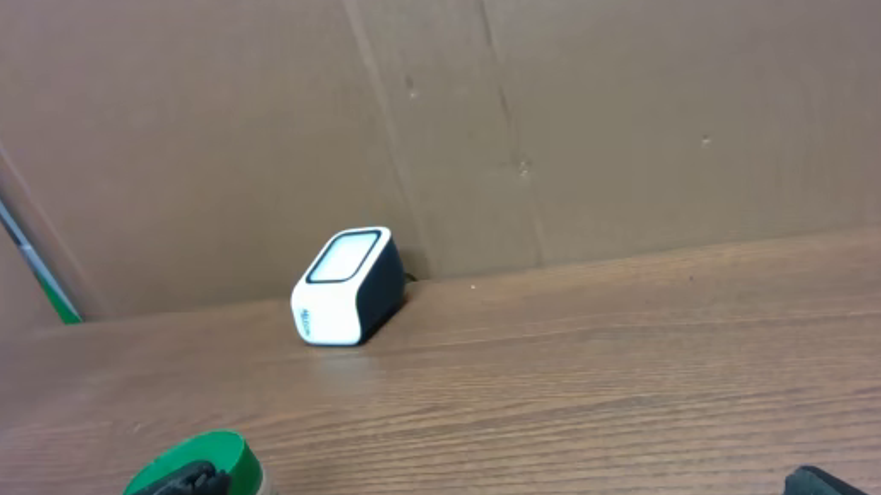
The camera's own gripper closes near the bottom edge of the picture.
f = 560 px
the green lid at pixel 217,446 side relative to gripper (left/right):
left
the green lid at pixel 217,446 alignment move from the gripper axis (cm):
17.3 to the left / 14.2 down
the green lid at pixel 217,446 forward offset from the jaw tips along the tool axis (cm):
17.7
